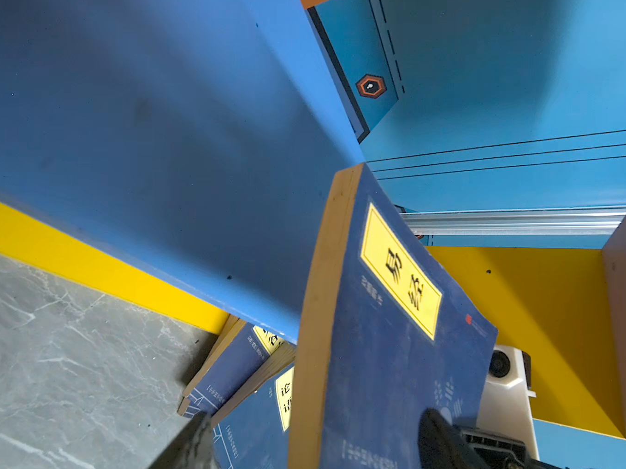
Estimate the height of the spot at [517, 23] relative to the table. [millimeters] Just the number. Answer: 297
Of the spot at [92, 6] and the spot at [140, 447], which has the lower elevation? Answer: spot at [140, 447]
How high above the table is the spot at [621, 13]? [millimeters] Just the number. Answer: 393
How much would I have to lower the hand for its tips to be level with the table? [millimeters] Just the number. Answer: 215
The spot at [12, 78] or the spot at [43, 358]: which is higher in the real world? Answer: spot at [12, 78]
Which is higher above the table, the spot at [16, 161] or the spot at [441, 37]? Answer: spot at [441, 37]
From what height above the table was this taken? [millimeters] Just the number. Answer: 257
